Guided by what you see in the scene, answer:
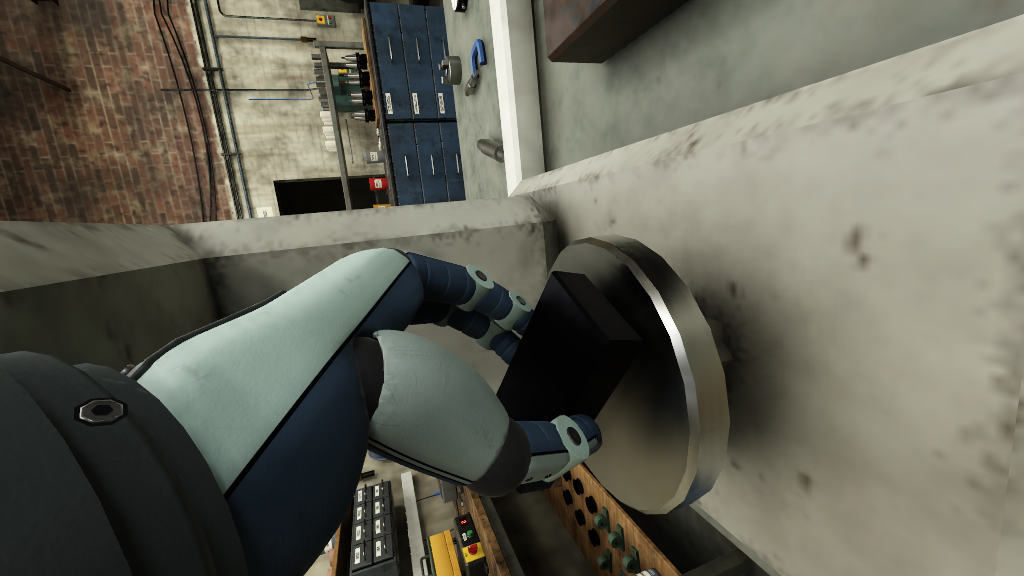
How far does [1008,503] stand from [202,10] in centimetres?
624.4

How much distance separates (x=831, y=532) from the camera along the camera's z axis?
0.449ft

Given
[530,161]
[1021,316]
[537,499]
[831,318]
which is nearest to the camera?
[1021,316]

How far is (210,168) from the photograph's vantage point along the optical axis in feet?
14.805

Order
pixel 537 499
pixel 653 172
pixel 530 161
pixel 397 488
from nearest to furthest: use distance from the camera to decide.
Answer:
pixel 653 172, pixel 530 161, pixel 537 499, pixel 397 488

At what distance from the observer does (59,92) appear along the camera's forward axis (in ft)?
13.178

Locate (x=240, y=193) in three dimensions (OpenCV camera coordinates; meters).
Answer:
(-3.165, -1.102, 4.639)

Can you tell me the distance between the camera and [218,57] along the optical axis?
172.22 inches

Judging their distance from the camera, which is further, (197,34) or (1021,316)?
(197,34)

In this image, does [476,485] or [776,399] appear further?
[776,399]

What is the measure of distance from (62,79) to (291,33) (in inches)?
87.87

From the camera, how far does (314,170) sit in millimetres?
4858

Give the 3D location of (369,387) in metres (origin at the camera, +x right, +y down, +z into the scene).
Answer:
(-0.027, 0.019, 0.075)

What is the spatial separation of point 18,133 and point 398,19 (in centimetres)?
463.0

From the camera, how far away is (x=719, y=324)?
165 millimetres

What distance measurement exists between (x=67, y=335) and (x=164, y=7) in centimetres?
616.1

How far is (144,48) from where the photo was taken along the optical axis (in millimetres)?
4186

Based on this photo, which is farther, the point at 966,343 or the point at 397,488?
the point at 397,488

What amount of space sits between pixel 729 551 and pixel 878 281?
189.8 centimetres

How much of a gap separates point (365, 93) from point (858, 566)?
2.735m

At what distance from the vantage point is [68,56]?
4003mm

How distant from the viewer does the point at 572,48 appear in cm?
33.6

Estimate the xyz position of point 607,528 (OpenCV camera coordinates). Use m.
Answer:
(0.447, 1.125, 1.861)
